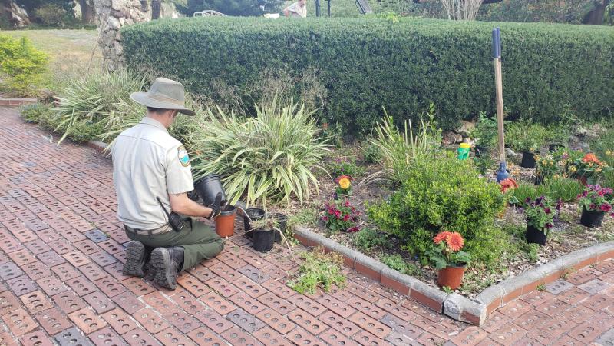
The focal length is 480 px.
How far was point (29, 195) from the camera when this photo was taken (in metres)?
5.36

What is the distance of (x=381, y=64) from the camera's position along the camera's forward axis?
688cm

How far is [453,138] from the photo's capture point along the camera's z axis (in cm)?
727

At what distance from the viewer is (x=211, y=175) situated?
4.27 m

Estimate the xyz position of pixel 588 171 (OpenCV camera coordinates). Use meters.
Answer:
(3.12, -0.01, 5.27)

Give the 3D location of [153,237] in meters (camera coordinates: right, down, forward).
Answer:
(-1.19, 0.51, 3.71)

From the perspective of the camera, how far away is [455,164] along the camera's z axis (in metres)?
4.30

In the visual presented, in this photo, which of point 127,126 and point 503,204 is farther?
point 127,126

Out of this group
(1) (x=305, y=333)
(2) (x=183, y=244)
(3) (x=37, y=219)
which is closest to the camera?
(1) (x=305, y=333)

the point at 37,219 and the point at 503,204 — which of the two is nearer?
the point at 503,204

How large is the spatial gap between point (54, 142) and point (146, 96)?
475cm

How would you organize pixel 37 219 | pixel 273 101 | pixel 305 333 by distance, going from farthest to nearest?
pixel 273 101, pixel 37 219, pixel 305 333

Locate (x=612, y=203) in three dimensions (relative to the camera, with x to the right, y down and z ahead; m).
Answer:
(3.09, 0.31, 4.81)

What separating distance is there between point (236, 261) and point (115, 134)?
12.9 feet

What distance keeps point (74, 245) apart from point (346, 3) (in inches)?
764

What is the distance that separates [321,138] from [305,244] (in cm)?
249

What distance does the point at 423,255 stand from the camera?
388 cm

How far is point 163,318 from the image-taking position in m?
3.29

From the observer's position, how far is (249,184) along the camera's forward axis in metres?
5.12

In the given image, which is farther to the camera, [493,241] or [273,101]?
[273,101]

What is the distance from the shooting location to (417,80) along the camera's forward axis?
6.82 metres

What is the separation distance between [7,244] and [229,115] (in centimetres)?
403

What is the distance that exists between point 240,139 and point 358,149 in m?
2.16
